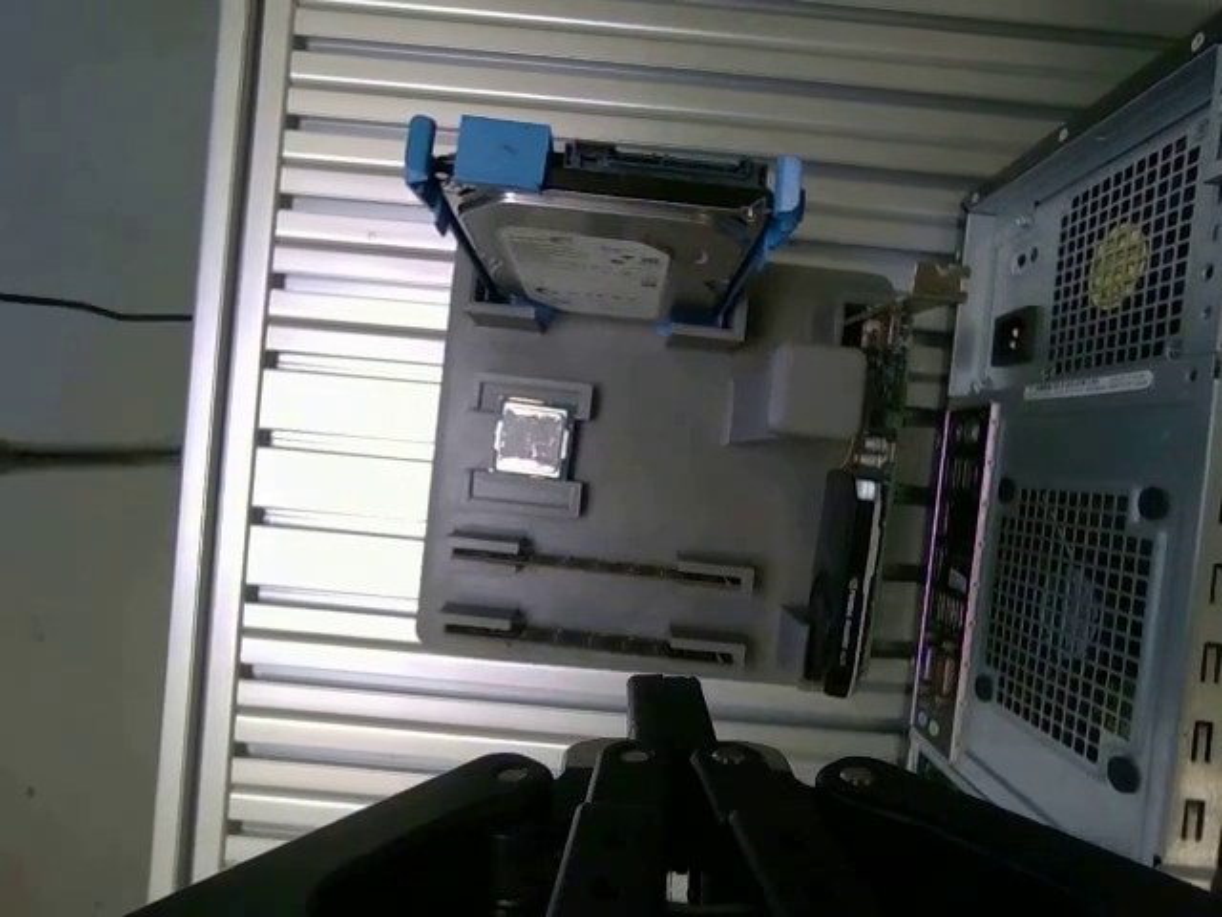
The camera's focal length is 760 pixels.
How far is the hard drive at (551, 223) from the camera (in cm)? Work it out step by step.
Real size ≈ 11.0 cm
Edge pixels: (429, 207), (768, 252)
Size in pixels = √((768 − 429)² + (252 − 207)²) = 342 px
Depth = focal length × real size ÷ size in pixels = 760 × 11.0 ÷ 342 = 24.4 cm
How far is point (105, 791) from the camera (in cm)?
116.6
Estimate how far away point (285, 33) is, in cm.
37.2
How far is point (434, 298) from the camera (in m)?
0.374
